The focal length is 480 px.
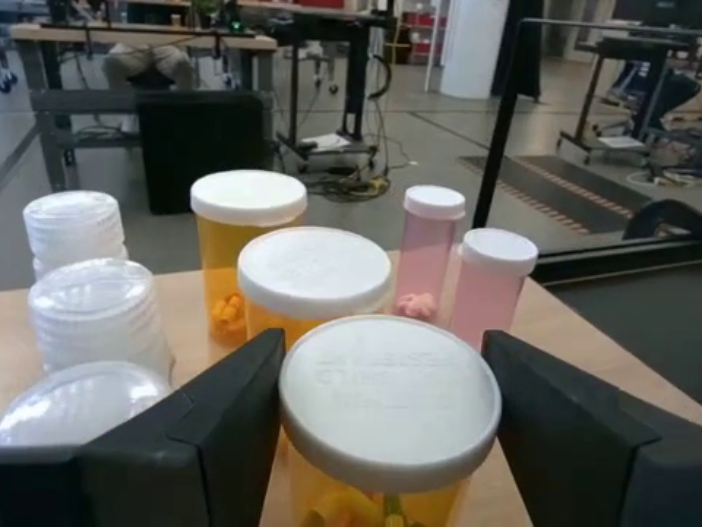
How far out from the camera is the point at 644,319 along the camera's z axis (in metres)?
0.34

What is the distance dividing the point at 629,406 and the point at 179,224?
244.1 cm

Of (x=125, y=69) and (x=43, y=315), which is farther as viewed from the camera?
(x=125, y=69)

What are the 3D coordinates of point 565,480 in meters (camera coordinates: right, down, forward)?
(0.033, 0.034, 0.074)

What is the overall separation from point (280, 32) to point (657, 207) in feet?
9.90

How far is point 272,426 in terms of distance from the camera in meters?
0.09

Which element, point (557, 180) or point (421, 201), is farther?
point (557, 180)

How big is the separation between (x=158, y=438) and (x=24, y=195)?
2983 mm

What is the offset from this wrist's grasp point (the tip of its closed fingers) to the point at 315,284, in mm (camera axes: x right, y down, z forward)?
(-18, -14, 18)

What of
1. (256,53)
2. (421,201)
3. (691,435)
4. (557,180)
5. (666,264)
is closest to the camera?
(691,435)

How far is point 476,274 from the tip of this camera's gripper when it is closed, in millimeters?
75

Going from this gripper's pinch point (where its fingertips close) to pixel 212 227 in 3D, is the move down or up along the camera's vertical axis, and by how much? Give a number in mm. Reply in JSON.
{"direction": "up", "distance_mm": 33}

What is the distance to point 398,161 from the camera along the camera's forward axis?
347.5 centimetres

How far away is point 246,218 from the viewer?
171 millimetres

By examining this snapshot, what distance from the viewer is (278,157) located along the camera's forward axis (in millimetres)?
3074

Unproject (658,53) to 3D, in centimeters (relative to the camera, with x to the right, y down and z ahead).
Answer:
(226.2, -154.5, 350.9)

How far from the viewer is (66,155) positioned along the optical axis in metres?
2.87

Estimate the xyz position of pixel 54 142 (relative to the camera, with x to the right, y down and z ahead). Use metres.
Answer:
(-1.564, -0.636, 2.453)

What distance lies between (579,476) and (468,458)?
1.8 centimetres

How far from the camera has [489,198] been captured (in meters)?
0.31

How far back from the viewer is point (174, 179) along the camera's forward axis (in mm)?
2356

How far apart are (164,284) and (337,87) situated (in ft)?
14.45

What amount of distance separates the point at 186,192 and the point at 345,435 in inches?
98.55

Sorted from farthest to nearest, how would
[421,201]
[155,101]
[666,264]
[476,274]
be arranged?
[155,101] → [666,264] → [421,201] → [476,274]

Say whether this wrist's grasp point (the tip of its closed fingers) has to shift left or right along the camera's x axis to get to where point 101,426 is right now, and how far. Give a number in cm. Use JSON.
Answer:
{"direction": "left", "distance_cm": 5.7}

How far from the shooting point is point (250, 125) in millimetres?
2385

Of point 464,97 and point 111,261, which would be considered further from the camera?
point 464,97
